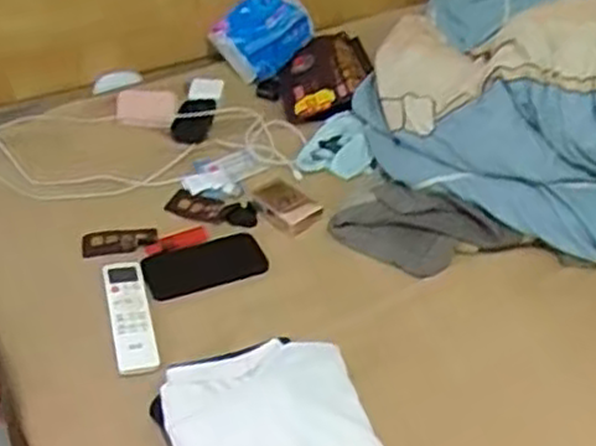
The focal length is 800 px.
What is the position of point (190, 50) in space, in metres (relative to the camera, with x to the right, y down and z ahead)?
(-0.165, -0.265, 1.239)

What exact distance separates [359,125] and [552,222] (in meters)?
0.286

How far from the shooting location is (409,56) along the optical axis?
109.8 cm

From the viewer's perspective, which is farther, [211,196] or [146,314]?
[211,196]

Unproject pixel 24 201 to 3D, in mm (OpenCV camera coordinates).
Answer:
(-353, -28, 1032)

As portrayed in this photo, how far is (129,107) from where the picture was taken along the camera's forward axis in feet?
3.808

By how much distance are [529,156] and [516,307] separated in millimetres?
199

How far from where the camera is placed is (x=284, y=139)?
1160mm

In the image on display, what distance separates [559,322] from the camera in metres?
0.867

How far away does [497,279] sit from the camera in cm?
92.5

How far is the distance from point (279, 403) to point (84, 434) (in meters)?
0.198

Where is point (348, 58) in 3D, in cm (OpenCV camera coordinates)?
(7.5, -24.1, 118.7)

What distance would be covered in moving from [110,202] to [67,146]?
4.24 inches

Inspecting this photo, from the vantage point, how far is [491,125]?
0.972 meters

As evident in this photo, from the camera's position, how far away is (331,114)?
3.750 feet

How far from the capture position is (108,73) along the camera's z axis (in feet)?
3.783

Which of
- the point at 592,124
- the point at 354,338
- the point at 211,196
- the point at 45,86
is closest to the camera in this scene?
the point at 354,338

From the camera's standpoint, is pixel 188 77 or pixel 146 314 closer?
pixel 146 314

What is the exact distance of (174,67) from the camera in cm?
122.9

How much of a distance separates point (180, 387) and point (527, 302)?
39.8 cm

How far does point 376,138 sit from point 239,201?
8.10 inches

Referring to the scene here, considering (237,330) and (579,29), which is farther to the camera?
(579,29)

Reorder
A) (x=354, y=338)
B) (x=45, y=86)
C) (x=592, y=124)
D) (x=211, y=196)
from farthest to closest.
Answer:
1. (x=45, y=86)
2. (x=211, y=196)
3. (x=592, y=124)
4. (x=354, y=338)
